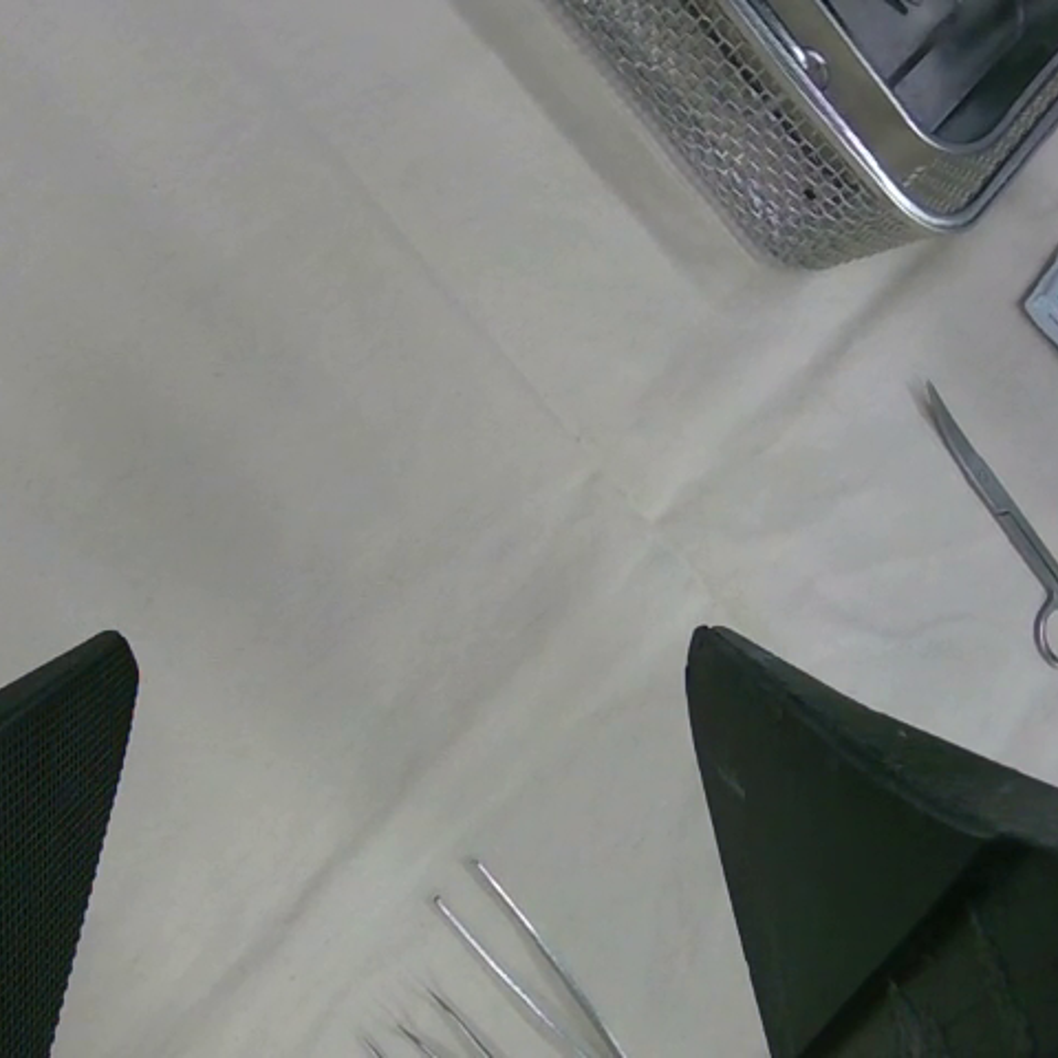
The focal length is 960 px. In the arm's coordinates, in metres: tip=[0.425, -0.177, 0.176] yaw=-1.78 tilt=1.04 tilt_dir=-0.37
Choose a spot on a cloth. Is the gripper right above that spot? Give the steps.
Cloth: pixel (217, 329)
Where the gripper would land: (279, 663)
Offset right in the image ~ -0.023 m
Offset up in the image ~ 0.103 m
Image right, in the arm's axes = (cos(yaw), sin(yaw)) = (cos(-1.78), sin(-1.78)) = (-0.208, -0.978)
Image up, in the arm's axes = (-sin(yaw), cos(yaw)) = (0.978, -0.208)
Move = offset right * image right + offset up * image up = -0.023 * (-0.208, -0.978) + 0.103 * (0.978, -0.208) = (0.106, 0.001) m
New position = tip + move = (0.425, -0.177) + (0.106, 0.001) = (0.531, -0.176) m
Distance to move = sqrt(0.106**2 + 0.001**2) = 0.106 m
Lined up (within 0.02 m)? 0.106 >= 0.02, so no
